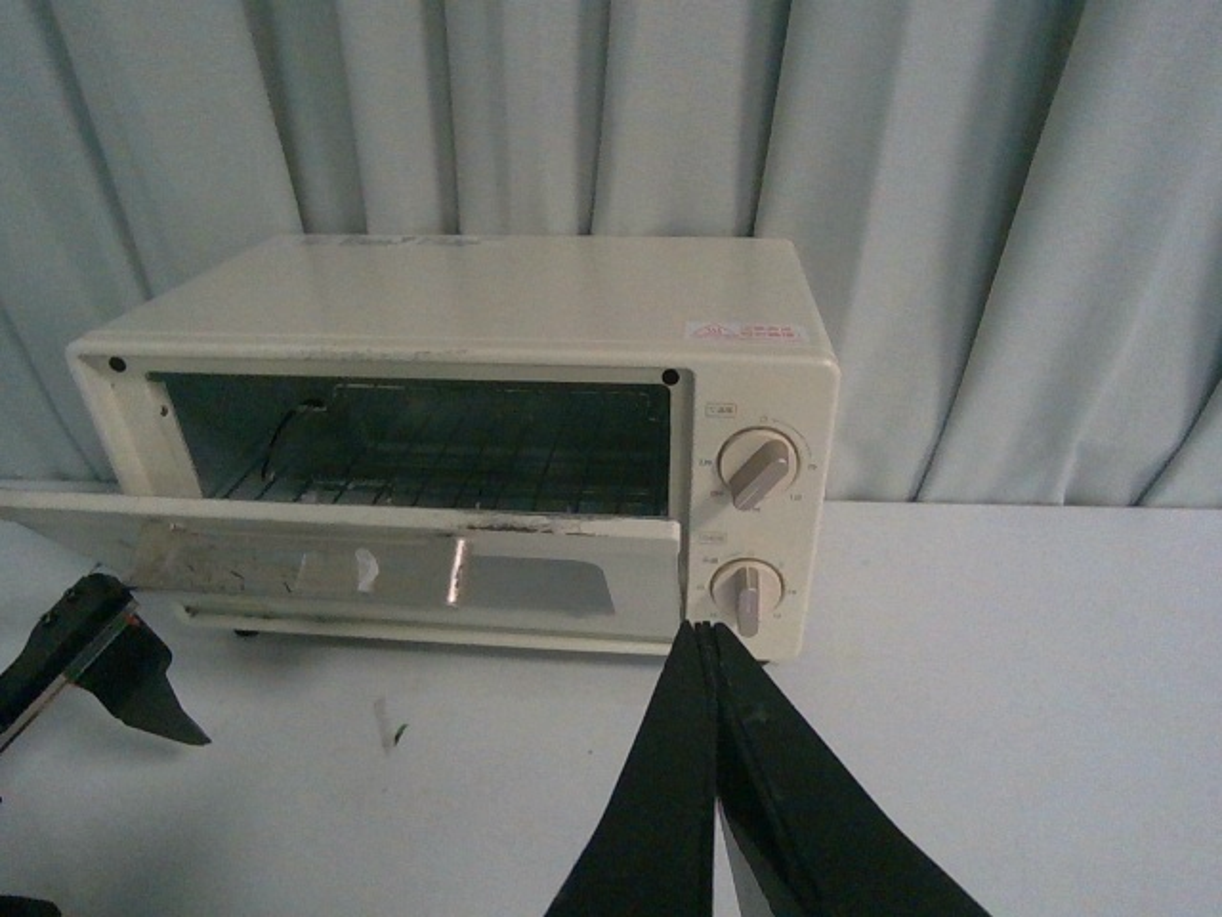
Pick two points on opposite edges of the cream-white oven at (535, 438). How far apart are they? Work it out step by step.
True size ≈ 35.6 cm
Opposite edges: (94, 419), (828, 452)
Apparent size = √((828 − 94)² + (452 − 419)²) = 735 px
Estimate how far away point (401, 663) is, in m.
0.457
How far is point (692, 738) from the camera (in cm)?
7.6
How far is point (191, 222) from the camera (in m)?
0.502
